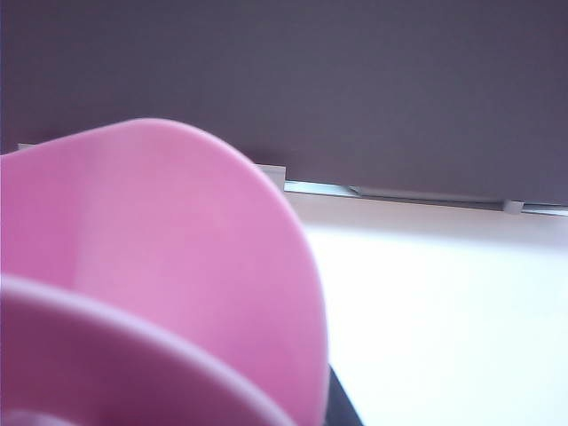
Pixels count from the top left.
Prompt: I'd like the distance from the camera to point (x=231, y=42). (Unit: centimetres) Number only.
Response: 50.3

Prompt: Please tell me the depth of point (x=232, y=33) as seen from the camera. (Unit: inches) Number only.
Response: 19.6

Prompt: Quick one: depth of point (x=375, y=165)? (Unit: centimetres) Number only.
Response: 56.9

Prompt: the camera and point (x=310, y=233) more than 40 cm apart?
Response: Yes.

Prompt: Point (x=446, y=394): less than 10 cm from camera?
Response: No.

